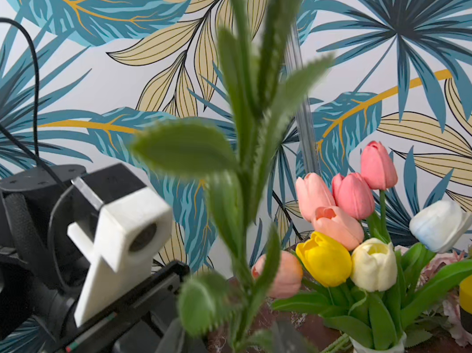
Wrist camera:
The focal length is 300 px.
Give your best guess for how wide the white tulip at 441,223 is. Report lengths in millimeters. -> It measures about 41 mm.
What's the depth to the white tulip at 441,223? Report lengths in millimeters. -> Maybe 246 mm.
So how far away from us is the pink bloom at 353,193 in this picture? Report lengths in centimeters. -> 28.3 cm or so.
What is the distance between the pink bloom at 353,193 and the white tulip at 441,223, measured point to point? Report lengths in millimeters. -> Just about 71 mm.
